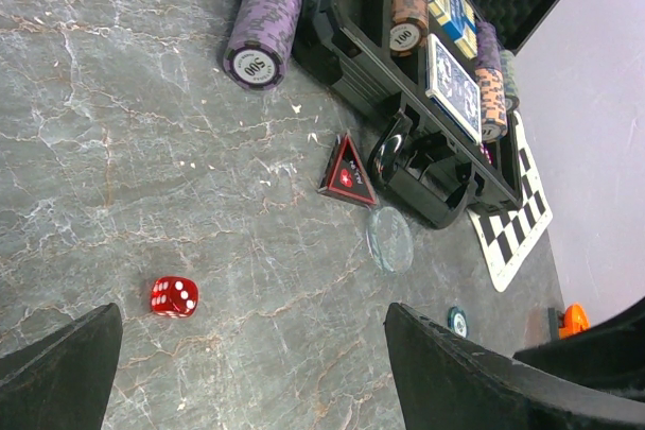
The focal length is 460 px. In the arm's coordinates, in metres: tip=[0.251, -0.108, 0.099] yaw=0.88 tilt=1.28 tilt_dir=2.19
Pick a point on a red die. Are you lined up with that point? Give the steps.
Red die: at (174, 291)
Where the gripper would land if it went straight down: (123, 341)
Gap right in the picture ≈ 0.016 m
Gap up in the picture ≈ 0.023 m
Picture right, in the arm's axes = (cos(yaw), sin(yaw)) = (cos(0.88), sin(0.88)) = (0.637, 0.771)
Picture up, in the arm's axes = (-sin(yaw), cos(yaw)) = (-0.771, 0.637)
Move = gap right × picture right + gap up × picture up = 0.016 × (0.637, 0.771) + 0.023 × (-0.771, 0.637) = (-0.008, 0.027) m
New position = tip + move = (0.251, -0.108) + (-0.008, 0.027) = (0.243, -0.081) m
Distance to move = √((-0.008)² + 0.027²) = 0.028 m
Lined up (within 0.02 m)? 0.028 ≥ 0.02, so no
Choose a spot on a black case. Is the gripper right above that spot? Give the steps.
Black case: at (452, 183)
Where the gripper would land if it went straight down: (123, 341)
Gap right in the picture ≈ 0.315 m
Gap up in the picture ≈ 0.173 m
Picture right, in the arm's axes = (cos(yaw), sin(yaw)) = (cos(0.88), sin(0.88)) = (0.637, 0.771)
Picture up, in the arm's axes = (-sin(yaw), cos(yaw)) = (-0.771, 0.637)
Move = gap right × picture right + gap up × picture up = 0.315 × (0.637, 0.771) + 0.173 × (-0.771, 0.637) = (0.067, 0.353) m
New position = tip + move = (0.251, -0.108) + (0.067, 0.353) = (0.318, 0.245) m
Distance to move = √(0.067² + 0.353²) = 0.359 m
Lined up (within 0.02 m)? 0.359 ≥ 0.02, so no
